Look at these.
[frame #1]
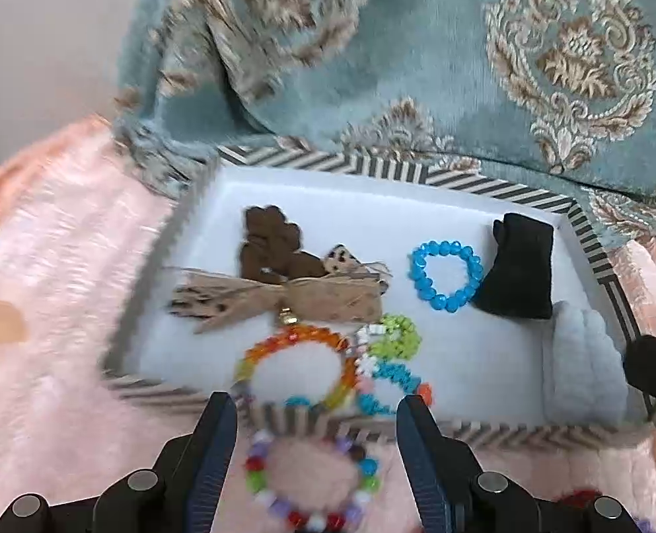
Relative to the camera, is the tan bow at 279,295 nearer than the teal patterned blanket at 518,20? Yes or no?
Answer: yes
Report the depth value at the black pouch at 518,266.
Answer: approx. 26.9 centimeters
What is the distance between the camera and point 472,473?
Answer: approx. 7.7 centimeters
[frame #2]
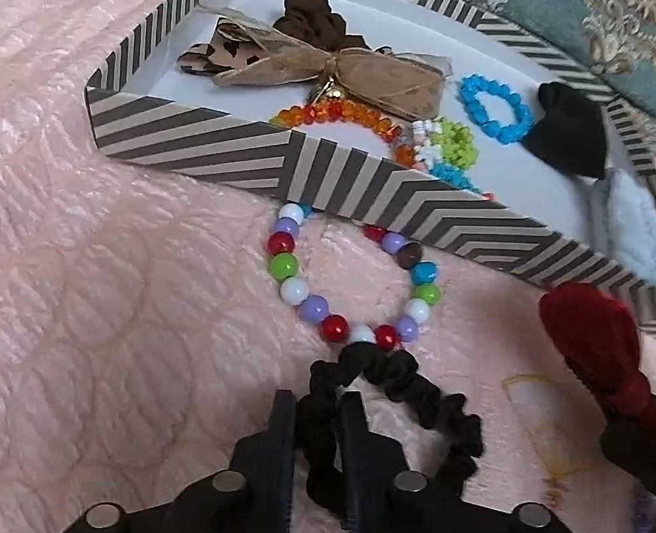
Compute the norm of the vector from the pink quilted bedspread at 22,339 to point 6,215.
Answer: approx. 5.1 centimeters
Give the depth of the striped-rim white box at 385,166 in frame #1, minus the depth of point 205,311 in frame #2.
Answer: 21.0 centimeters
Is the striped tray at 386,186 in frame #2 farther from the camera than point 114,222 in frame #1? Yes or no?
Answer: no
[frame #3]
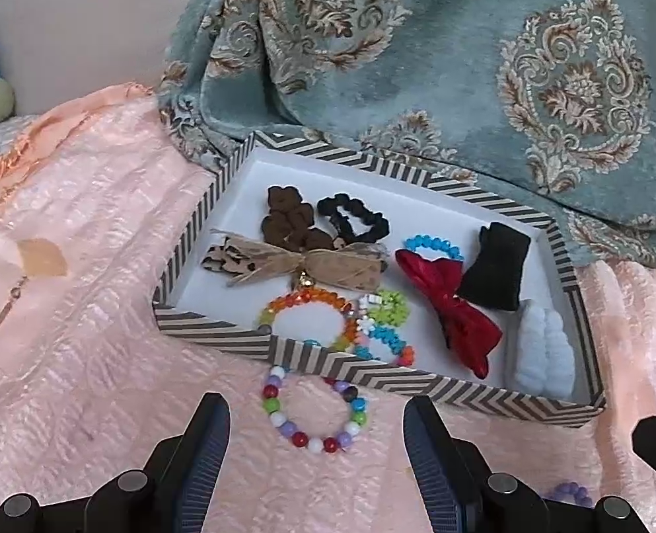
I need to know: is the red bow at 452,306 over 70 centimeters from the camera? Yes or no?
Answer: no
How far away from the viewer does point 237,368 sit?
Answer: approx. 25.5 centimeters
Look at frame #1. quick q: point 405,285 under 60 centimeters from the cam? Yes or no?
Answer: yes
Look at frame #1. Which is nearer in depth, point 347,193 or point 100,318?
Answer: point 100,318
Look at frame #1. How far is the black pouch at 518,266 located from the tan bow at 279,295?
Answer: approx. 16.8 centimeters
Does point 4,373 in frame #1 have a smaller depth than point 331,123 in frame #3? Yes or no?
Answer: yes
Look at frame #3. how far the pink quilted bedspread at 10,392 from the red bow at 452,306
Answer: approx. 32.1 centimeters
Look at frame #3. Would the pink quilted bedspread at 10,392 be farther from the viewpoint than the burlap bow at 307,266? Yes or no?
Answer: no
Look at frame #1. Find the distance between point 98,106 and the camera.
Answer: approx. 45.4 centimeters
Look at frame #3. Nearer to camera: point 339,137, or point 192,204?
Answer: point 192,204
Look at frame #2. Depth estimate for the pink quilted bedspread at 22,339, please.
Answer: approx. 10.5 centimeters
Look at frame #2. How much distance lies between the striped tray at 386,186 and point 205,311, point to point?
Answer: approx. 7.4 centimeters
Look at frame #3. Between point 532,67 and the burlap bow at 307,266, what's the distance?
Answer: approx. 34.2 centimeters
